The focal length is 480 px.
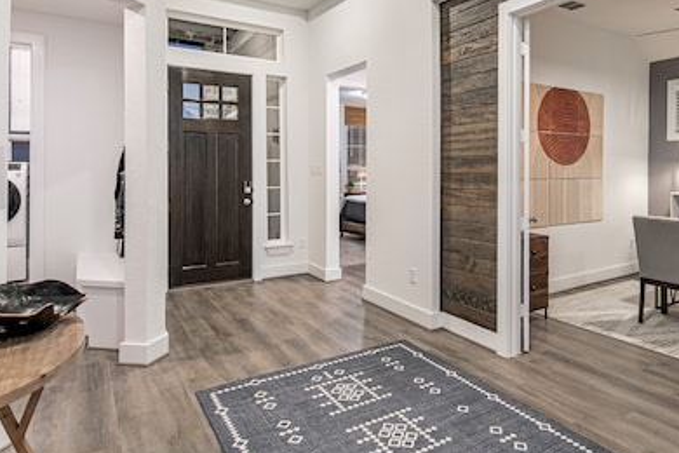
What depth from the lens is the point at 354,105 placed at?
9.93m

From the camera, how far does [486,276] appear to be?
341cm

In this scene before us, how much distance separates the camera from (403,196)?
13.6 ft

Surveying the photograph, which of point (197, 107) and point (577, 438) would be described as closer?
point (577, 438)

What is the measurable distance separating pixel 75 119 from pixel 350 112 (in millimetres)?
5696

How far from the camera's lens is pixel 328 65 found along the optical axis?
5.25 metres

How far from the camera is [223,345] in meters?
3.76

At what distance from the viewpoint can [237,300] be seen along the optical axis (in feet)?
16.2

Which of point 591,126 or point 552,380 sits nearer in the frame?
point 552,380

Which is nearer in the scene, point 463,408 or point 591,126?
point 463,408

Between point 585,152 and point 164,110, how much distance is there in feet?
13.6

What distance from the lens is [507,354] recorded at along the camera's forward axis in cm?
325

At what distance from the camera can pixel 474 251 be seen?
11.5ft

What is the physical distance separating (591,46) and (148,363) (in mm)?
5120

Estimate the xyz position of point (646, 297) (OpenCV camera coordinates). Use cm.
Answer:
(305, 70, 452)

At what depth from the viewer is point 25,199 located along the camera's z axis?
5021 millimetres

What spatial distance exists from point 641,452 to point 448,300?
1.81 metres

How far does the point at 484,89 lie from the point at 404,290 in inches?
72.3

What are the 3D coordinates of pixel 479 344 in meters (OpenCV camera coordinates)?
(1.03, 0.84, 3.49)

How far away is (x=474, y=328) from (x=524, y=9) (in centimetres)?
226

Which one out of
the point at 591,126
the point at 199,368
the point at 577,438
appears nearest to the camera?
the point at 577,438

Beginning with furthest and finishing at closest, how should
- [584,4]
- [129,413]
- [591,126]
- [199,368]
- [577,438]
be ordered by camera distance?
[591,126]
[584,4]
[199,368]
[129,413]
[577,438]

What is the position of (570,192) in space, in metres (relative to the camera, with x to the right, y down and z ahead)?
(2.46, -0.36, 4.86)
